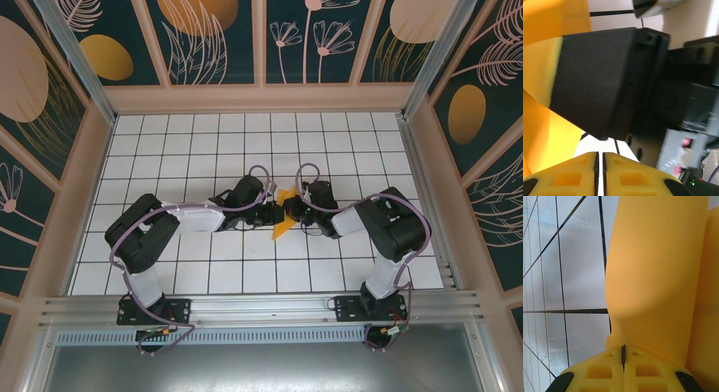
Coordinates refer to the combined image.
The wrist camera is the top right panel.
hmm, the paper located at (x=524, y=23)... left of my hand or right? left
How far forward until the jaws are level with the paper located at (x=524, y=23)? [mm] 51 mm
